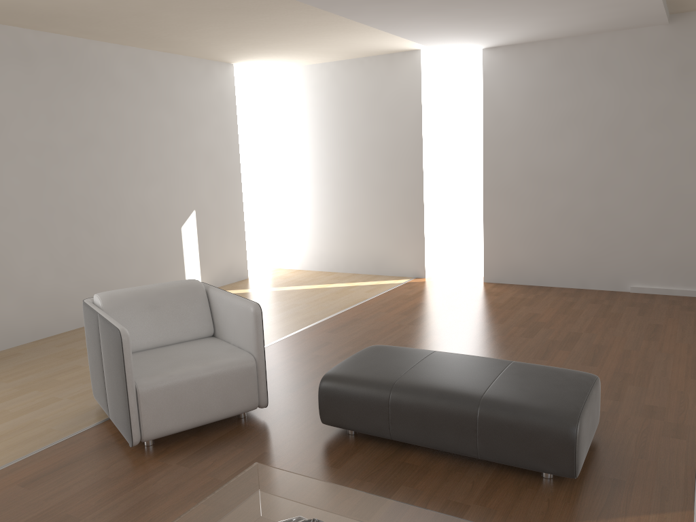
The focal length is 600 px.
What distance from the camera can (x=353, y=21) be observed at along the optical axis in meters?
5.20

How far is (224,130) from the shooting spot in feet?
23.2

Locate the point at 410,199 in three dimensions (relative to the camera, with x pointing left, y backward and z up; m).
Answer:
(-0.73, -7.04, 0.72)

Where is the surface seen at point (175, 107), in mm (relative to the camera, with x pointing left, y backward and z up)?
(1830, -6401, 1635)

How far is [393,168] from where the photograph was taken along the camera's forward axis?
709cm

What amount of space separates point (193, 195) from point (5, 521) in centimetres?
457

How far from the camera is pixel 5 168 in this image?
4.88 m

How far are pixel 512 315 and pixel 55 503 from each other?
154 inches

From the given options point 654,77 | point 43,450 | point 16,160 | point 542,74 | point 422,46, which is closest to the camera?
point 43,450

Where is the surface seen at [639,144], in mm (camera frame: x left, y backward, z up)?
(-2781, -5755, 1113)

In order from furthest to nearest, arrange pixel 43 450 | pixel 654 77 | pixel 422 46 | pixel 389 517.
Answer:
1. pixel 422 46
2. pixel 654 77
3. pixel 43 450
4. pixel 389 517

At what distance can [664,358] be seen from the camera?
13.4ft

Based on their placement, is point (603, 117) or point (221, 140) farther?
point (221, 140)

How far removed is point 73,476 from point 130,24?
3679 mm

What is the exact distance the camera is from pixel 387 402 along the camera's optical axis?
2899 mm

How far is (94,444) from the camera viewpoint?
10.4 feet

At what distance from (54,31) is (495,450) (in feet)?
15.9

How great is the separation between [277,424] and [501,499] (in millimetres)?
1309

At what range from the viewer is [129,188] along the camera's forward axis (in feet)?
19.5

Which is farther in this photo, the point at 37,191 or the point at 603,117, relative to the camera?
the point at 603,117

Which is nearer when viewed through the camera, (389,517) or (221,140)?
(389,517)

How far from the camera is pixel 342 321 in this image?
5.36 meters

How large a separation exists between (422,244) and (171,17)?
3657 mm
